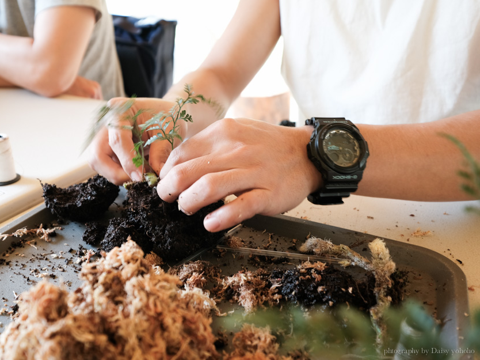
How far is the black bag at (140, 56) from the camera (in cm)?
94.1
